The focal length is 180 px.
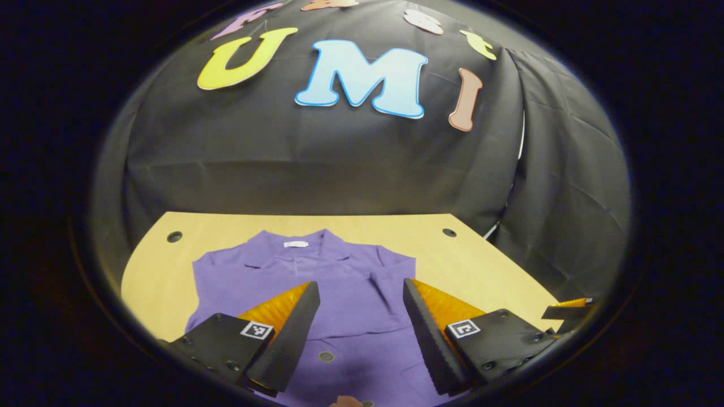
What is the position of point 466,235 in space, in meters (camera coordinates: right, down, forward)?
(0.388, 0.117, 0.583)

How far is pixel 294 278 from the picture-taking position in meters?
0.312

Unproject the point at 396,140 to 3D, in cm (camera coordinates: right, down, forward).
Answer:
(10.8, -23.7, 52.1)

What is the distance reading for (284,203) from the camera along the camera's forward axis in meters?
0.543

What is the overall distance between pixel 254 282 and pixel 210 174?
17.25 inches

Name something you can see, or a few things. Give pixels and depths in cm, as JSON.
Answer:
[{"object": "table", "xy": [486, 271], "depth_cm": 39.3}]

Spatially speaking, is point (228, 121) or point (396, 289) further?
point (228, 121)

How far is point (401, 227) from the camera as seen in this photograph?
0.590 metres

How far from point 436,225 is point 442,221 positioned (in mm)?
55

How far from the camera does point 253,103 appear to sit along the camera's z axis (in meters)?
0.377

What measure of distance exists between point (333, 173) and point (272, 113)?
0.282m

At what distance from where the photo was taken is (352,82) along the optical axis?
15.94 inches

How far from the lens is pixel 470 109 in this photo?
0.492 metres

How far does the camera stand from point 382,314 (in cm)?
25.3

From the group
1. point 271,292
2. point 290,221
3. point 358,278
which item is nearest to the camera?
point 271,292

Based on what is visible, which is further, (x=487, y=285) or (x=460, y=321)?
(x=487, y=285)

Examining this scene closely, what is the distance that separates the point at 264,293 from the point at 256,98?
569 mm

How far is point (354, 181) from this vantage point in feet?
1.843
